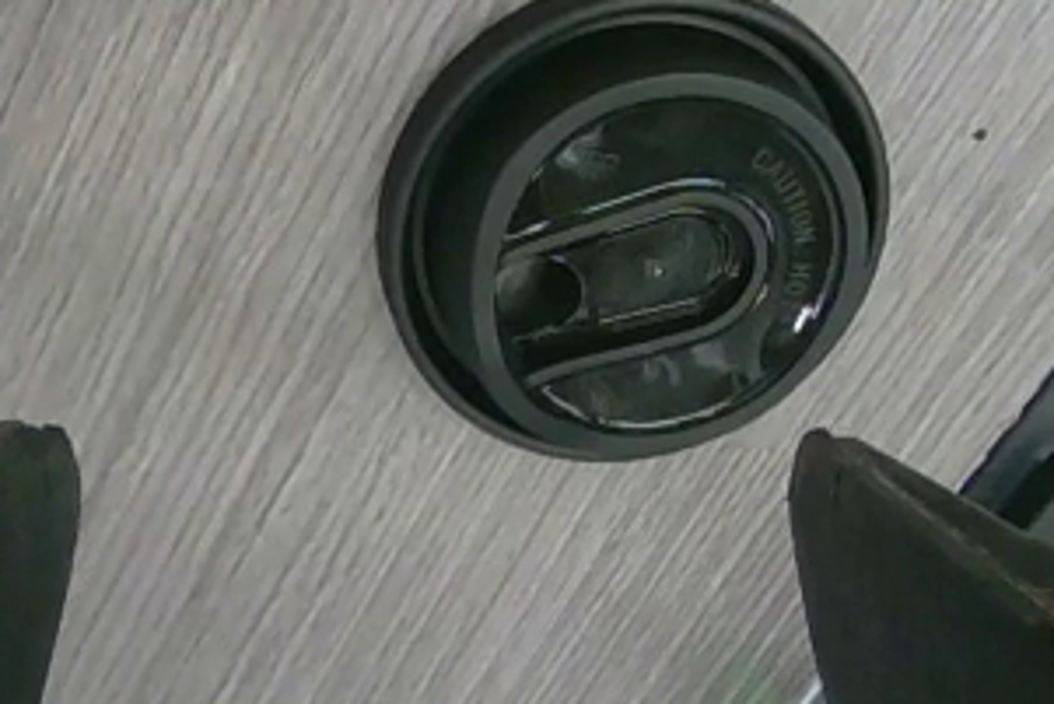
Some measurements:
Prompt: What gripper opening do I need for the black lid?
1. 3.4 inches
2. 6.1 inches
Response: 1

